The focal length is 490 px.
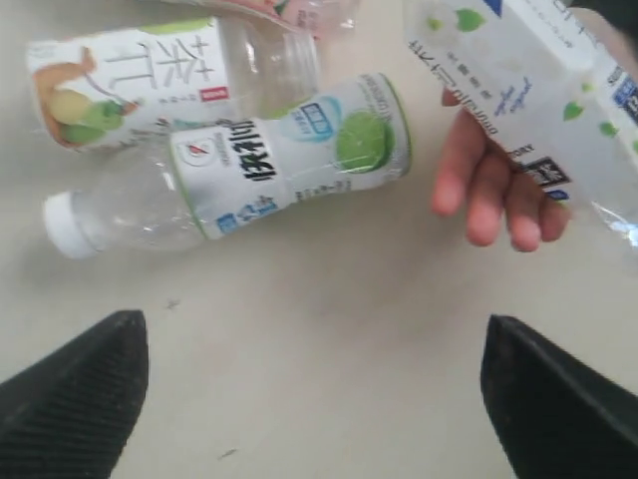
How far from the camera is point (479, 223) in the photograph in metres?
0.232

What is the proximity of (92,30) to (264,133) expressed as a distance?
160 millimetres

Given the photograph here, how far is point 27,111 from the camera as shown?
33.7cm

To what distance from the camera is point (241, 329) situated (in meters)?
0.338

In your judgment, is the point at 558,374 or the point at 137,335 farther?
the point at 137,335

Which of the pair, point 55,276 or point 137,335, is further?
point 55,276

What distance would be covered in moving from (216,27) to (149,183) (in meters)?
0.097

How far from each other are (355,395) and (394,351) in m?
0.040

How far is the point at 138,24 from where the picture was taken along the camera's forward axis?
0.344m

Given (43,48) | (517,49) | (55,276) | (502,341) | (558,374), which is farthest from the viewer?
(55,276)

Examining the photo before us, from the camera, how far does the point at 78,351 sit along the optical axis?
0.093m

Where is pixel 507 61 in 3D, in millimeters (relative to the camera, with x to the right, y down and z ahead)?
(74, -60, 192)

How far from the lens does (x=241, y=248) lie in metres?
0.341

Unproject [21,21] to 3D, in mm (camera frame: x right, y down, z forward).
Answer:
(-203, -134, 339)

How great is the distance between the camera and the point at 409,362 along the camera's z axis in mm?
342

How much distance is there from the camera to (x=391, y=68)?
352 mm

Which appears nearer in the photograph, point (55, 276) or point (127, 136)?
point (127, 136)

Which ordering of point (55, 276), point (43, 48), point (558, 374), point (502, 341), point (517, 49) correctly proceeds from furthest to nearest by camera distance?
point (55, 276) > point (43, 48) > point (517, 49) > point (502, 341) > point (558, 374)

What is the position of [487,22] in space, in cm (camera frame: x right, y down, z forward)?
(6.4, -7.3, 18.7)

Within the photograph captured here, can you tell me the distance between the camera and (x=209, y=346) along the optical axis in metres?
0.337

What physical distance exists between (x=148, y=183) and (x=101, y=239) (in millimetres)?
50

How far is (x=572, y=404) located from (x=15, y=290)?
13.78 inches
